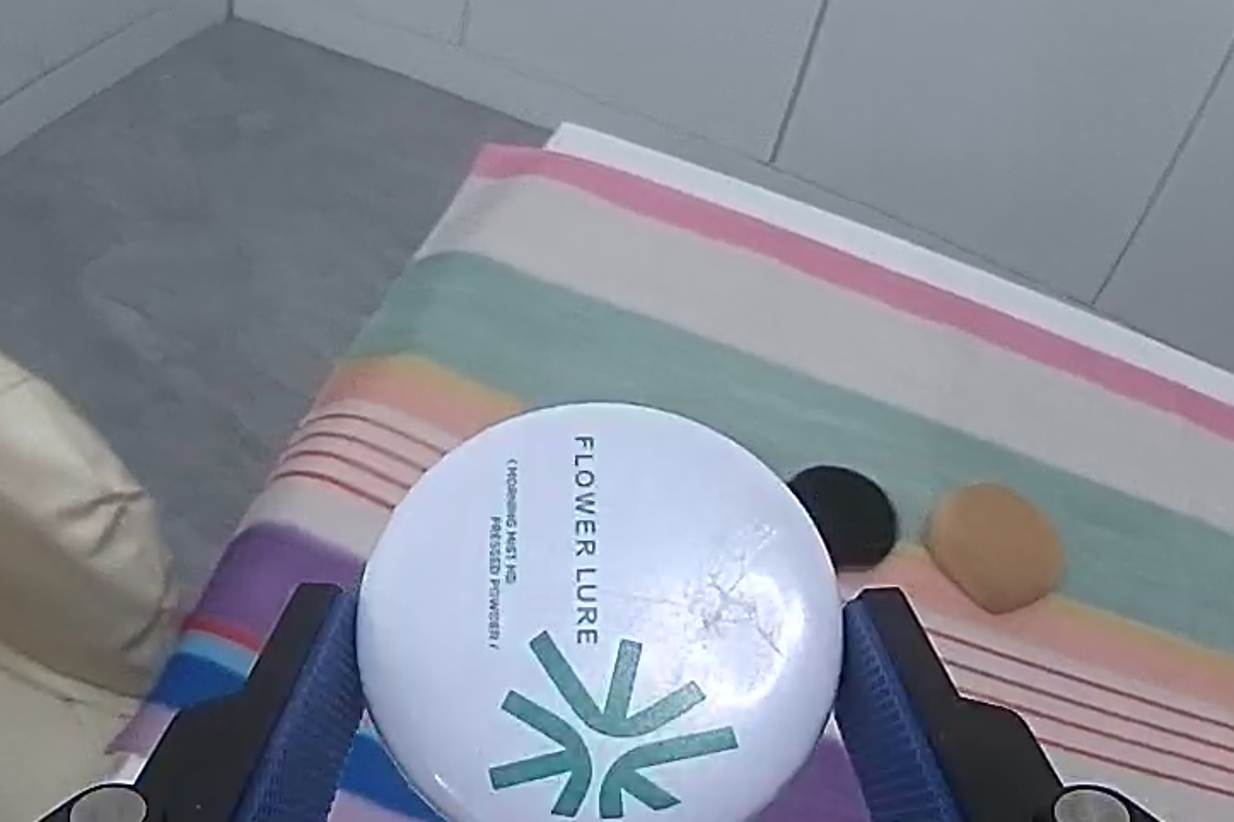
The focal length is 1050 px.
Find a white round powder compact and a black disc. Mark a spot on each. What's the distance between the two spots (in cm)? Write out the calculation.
White round powder compact: pixel (603, 619), depth ~ 11.6 cm
Black disc: pixel (850, 512), depth ~ 45.0 cm
Offset in the image plane ~ 12.1 cm
Depth offset = 45.0 - 11.6 = 33.4 cm
Distance = sqrt(offset in the image plane**2 + depth offset**2) = sqrt(12.1**2 + 33.4**2) = 35.5 cm
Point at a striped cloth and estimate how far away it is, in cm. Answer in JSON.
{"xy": [1200, 665], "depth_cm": 42.9}
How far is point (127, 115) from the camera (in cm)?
134.3
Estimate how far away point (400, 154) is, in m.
1.384
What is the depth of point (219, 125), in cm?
136.0
